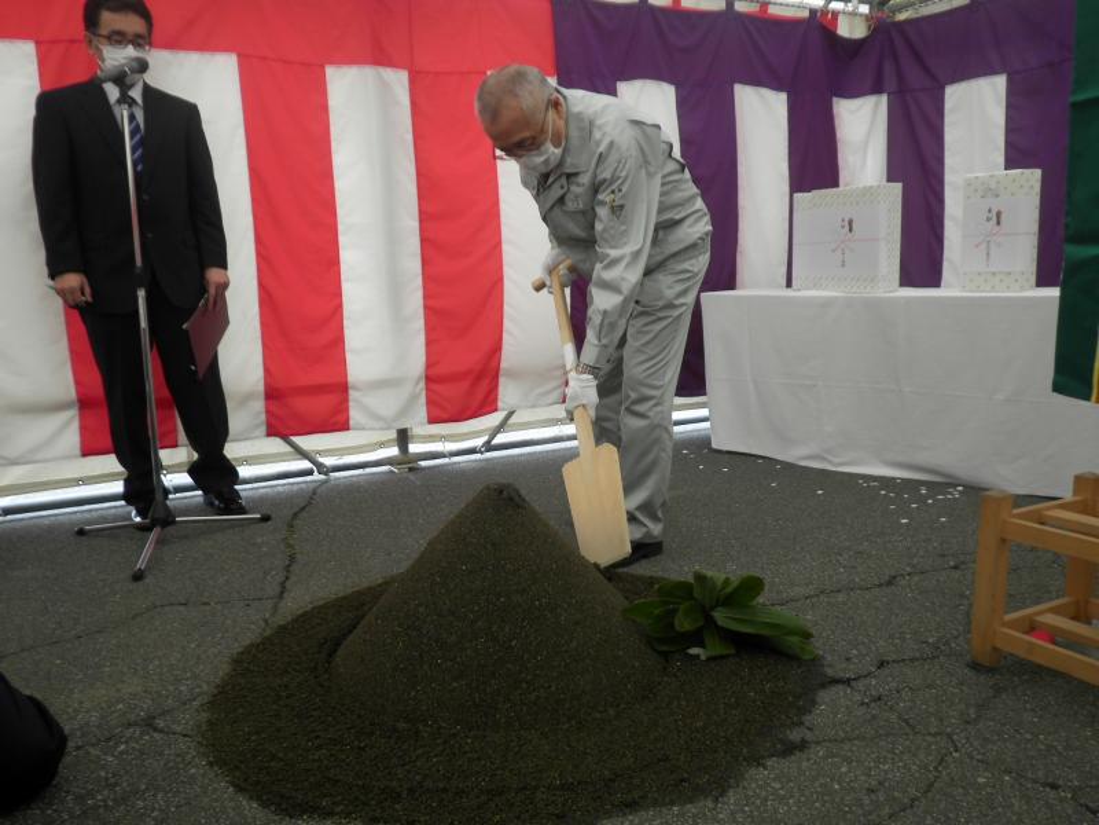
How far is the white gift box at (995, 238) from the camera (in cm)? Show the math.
Opposite edges: (1002, 170), (998, 292)
Real span ~ 37.3 cm
Apparent span = sqrt((1002 - 998)**2 + (292 - 170)**2) = 122 px
Focal length ~ 880 px
Depth = focal length * real span / apparent span = 880 * 37.3 / 122 = 269.0 cm
